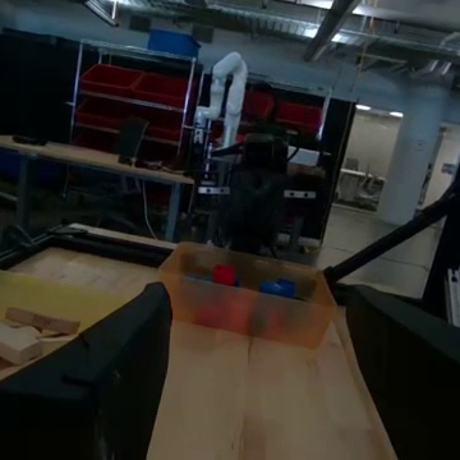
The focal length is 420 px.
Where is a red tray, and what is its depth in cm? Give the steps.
Location: (111, 81)
Edges: (83, 75), (134, 84)
Size in pixels = sqrt((134 - 83)^2 + (84 - 75)^2) = 52 px
Real size: about 49.8 cm
Distance = focal length * real size / size in pixels = 420 * 49.8 / 52 = 402.2 cm
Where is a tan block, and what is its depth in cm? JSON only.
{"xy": [42, 321], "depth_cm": 45.8}
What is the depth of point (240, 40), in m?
4.88
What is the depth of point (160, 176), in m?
2.79
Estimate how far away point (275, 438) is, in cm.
39.0
